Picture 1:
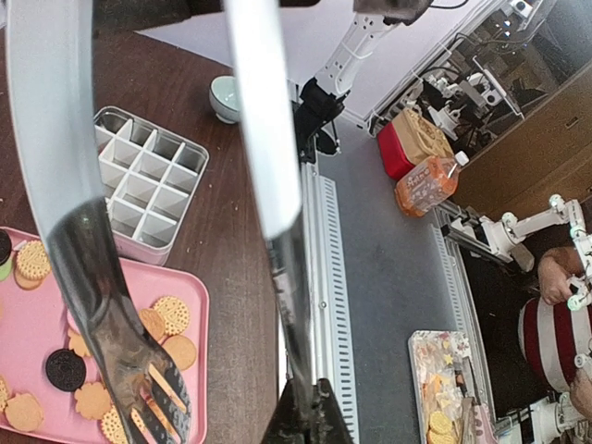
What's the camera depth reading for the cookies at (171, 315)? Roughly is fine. 33 cm.
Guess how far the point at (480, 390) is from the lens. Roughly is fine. 58 cm.
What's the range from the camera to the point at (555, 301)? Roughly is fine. 69 cm.
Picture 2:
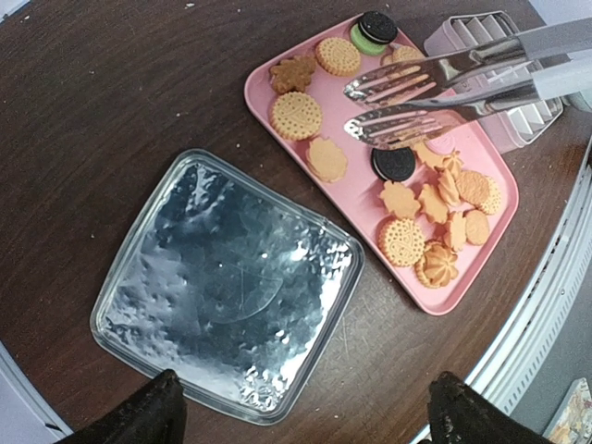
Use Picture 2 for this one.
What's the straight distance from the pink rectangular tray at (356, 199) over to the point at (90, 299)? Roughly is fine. 25 cm.
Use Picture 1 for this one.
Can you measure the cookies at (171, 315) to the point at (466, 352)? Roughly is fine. 59 cm.
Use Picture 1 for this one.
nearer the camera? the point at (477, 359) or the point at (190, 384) The point at (190, 384).
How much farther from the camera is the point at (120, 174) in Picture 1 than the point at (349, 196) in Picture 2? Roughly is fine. 6 cm.
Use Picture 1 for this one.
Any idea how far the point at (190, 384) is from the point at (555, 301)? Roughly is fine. 94 cm.
